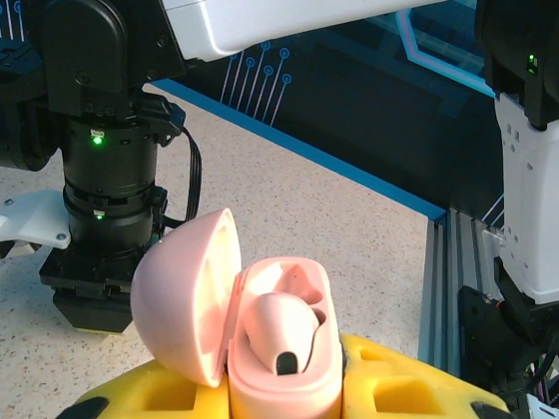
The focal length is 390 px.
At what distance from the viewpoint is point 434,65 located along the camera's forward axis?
0.60m

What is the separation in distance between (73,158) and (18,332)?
0.589 ft

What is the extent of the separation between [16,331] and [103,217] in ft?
0.49

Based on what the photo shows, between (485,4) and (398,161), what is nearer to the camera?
(485,4)

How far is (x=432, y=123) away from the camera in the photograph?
64.7 cm

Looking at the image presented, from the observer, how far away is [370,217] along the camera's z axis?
0.60 metres

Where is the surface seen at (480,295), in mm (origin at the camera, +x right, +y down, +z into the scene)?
(272, 117, 518)

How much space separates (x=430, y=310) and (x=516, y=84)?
314 mm

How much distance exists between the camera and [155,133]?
0.24 m

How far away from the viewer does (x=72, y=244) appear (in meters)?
0.27

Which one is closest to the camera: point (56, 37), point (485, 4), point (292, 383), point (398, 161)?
point (292, 383)

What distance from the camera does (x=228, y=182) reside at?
557 millimetres

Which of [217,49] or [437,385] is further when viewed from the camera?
[217,49]

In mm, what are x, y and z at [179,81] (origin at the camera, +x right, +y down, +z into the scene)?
(-199, -254, 774)

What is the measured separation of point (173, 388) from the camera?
6.7 cm

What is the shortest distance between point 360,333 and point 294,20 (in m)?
0.33

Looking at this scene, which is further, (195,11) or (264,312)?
(195,11)

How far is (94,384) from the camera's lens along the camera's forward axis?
0.30 m

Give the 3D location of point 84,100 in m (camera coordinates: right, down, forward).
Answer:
(-0.096, -0.054, 0.191)

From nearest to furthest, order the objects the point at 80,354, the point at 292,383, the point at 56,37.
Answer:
the point at 292,383 < the point at 56,37 < the point at 80,354

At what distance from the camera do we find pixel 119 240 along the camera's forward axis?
0.27m

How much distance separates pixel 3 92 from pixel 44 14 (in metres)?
0.06

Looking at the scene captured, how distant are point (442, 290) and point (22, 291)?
1.597 feet
